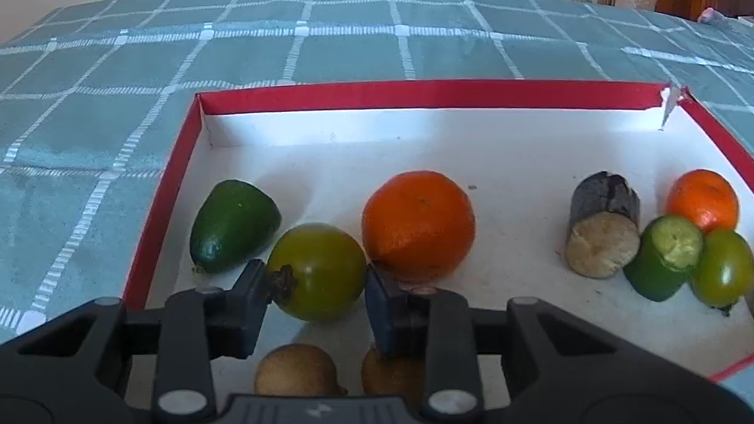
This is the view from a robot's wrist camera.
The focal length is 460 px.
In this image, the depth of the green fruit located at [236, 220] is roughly 17.2 cm.
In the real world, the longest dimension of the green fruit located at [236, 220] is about 4.0 cm.
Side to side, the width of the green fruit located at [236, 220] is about 2.8 cm.
